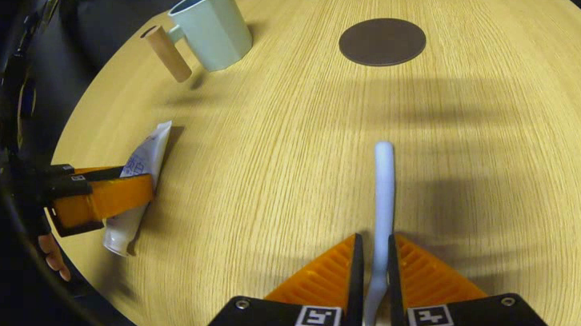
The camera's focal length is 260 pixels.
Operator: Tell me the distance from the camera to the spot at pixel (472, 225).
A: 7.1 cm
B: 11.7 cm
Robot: B
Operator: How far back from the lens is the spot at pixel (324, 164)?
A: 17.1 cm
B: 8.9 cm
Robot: A
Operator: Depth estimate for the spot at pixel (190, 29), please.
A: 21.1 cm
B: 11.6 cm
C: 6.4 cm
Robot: A
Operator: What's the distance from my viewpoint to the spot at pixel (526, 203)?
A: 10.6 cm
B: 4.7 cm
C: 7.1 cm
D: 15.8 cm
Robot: A
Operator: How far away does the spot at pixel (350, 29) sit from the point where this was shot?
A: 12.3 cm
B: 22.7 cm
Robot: B
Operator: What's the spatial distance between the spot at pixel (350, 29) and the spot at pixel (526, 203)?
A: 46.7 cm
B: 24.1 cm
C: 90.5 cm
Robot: B
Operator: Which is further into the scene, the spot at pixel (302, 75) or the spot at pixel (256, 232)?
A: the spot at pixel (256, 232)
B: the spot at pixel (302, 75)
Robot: B
